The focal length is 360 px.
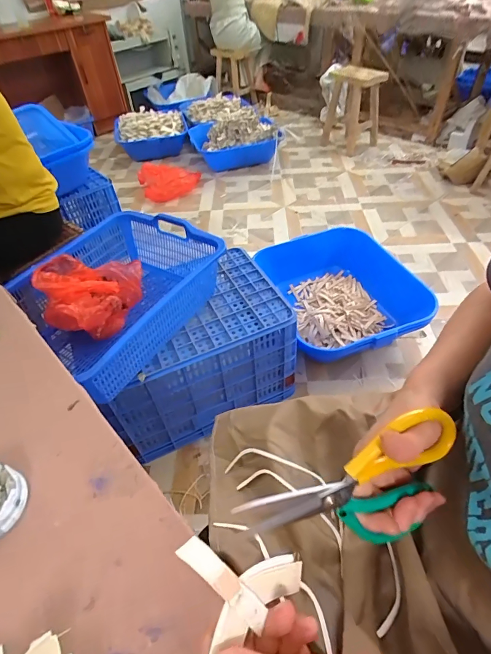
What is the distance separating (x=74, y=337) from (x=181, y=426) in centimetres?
40.3

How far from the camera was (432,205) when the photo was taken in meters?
1.960

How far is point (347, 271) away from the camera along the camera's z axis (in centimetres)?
156.3

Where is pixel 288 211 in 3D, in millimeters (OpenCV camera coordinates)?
(241, -654, 2049)

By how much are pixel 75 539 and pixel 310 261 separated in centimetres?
136.7

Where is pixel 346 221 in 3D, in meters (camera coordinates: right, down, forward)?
(0.563, -0.590, 2.020)

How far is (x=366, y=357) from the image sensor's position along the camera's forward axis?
128.3cm

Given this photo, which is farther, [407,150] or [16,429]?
[407,150]

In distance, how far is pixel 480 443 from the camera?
0.268 metres

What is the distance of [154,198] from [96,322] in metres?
1.575

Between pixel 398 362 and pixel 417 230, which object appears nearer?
pixel 398 362

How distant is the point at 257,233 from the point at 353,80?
1324 mm

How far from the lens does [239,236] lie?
6.374ft

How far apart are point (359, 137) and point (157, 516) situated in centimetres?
273.7

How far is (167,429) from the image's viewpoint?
103.6 centimetres

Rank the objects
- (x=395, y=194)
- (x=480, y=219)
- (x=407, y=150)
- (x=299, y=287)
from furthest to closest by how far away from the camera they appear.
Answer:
(x=407, y=150)
(x=395, y=194)
(x=480, y=219)
(x=299, y=287)

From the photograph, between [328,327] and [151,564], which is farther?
[328,327]

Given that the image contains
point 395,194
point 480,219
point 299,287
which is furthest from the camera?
point 395,194

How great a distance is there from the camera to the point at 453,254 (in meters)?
1.656

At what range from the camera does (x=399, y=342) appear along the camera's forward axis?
133.6 centimetres

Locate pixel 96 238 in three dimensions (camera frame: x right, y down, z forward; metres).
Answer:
(-0.435, -0.257, 1.060)

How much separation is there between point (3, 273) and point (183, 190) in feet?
4.880

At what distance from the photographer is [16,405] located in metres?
0.454
